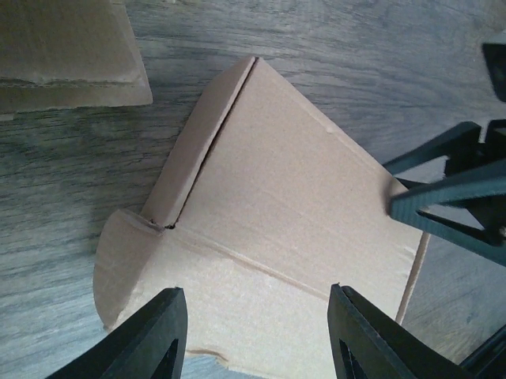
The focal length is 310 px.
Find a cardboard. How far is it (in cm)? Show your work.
Location: (269, 199)
Endpoints: (192, 353), (351, 139)
Apparent size = sqrt((351 - 192)**2 + (353 - 139)**2) = 267 px
Physical size ~ 14.1 cm
Distance from the camera = focal length * physical size / apparent size = 310 * 14.1 / 267 = 16.4 cm
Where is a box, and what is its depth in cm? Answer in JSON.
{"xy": [71, 55], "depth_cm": 12.3}
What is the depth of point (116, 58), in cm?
13.3
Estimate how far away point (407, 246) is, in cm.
21.4
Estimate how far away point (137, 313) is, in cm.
7.3
